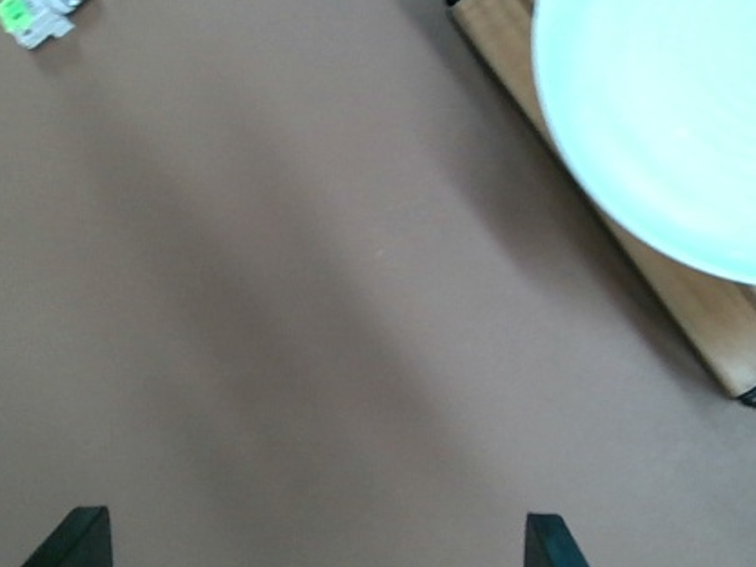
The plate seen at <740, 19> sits 0.242 meters from the gripper's fingertips.
